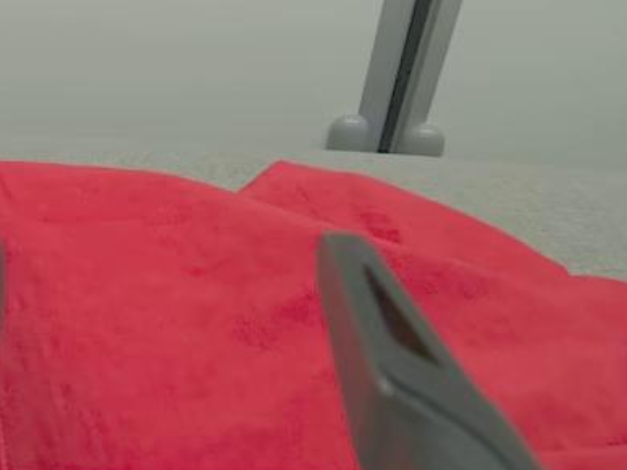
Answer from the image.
measured depth of the spot at pixel 84,367 (cm):
24.5
measured depth of the spot at pixel 511,304 (cm):
29.4
measured depth of the spot at pixel 231,270 (cm):
28.4
measured depth of the spot at pixel 144,44 (cm):
74.3
measured depth of the spot at pixel 561,20 (cm):
78.2
measured depth of the spot at pixel 424,369 (cm):
8.6
camera depth of the spot at pixel 524,320 (cm):
29.3
